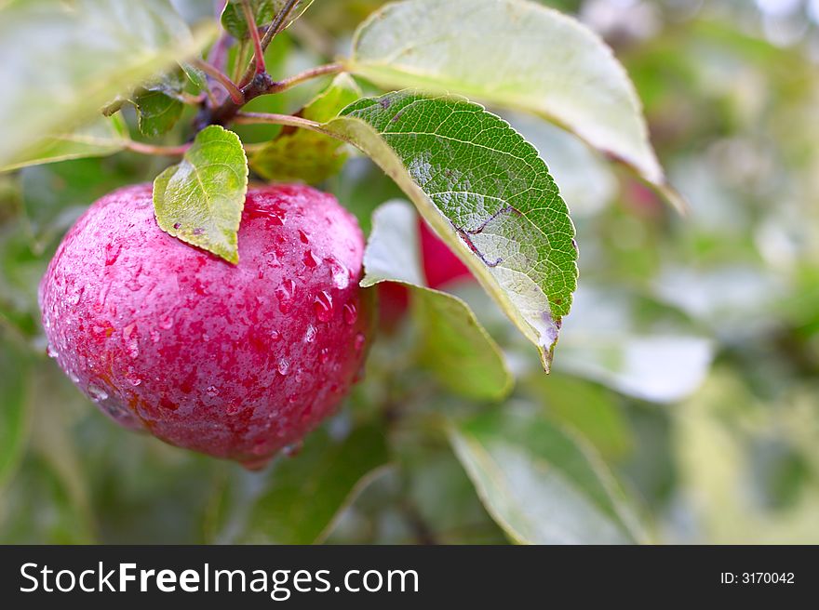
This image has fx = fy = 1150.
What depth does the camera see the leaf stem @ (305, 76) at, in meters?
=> About 0.256 meters.
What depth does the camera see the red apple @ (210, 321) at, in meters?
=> About 0.236 meters.
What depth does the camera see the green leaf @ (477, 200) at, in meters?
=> About 0.242 meters.
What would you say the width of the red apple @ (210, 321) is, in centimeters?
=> About 6.9 centimeters.
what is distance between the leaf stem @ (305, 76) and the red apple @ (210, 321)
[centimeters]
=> About 6.1 centimeters.
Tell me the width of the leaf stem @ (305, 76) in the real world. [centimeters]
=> About 0.2 centimeters.
